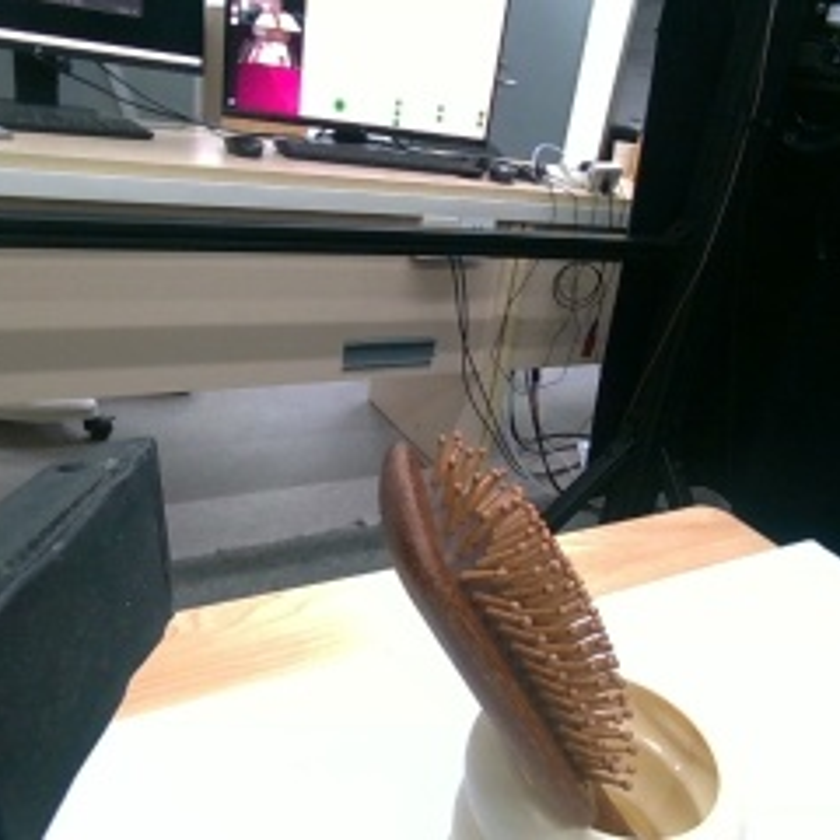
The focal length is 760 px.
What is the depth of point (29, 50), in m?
1.423
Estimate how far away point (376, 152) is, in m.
1.625
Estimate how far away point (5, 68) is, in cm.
163.4
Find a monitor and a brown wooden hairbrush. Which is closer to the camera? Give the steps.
Monitor: at (362, 68), depth ≈ 163.5 cm
Brown wooden hairbrush: at (495, 589), depth ≈ 20.1 cm
Compare the depths: 20.1 < 163.5
Closer to the camera: brown wooden hairbrush
